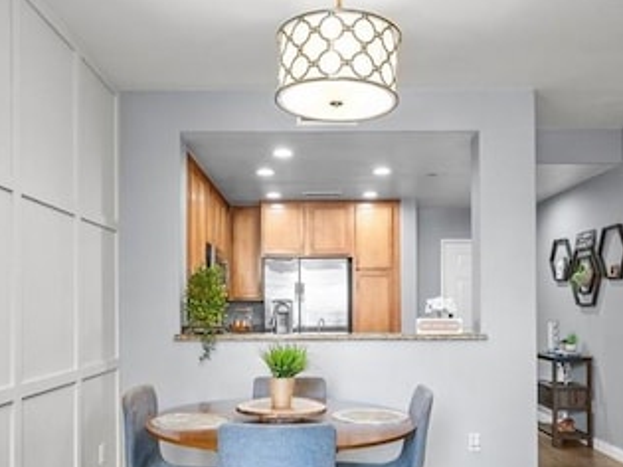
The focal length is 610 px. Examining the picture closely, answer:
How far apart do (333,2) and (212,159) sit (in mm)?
2329

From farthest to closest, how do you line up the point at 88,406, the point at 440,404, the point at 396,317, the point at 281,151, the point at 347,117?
the point at 396,317
the point at 281,151
the point at 440,404
the point at 88,406
the point at 347,117

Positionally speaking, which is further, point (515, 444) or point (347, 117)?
point (515, 444)

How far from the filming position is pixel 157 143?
4.06 m

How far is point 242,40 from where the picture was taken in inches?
131

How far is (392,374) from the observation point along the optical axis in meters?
3.94

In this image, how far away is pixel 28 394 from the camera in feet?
8.42

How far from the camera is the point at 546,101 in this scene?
4363 millimetres

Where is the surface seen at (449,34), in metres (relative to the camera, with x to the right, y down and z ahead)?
(0.71, -1.02, 3.27)

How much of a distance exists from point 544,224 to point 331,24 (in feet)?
17.1

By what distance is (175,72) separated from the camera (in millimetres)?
3756

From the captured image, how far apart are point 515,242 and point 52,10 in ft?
9.66

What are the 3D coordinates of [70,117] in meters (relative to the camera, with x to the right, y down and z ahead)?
(-1.24, -0.59, 3.21)

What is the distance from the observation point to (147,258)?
13.0ft

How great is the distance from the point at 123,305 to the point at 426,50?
7.84 ft

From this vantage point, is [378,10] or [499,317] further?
[499,317]

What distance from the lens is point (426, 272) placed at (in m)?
7.86

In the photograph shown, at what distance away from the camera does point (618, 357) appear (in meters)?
4.94

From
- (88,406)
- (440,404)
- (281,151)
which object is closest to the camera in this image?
(88,406)

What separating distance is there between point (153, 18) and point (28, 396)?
1851 millimetres

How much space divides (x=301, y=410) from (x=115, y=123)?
2330 mm

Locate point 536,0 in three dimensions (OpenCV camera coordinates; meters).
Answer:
(1.03, -1.06, 2.92)
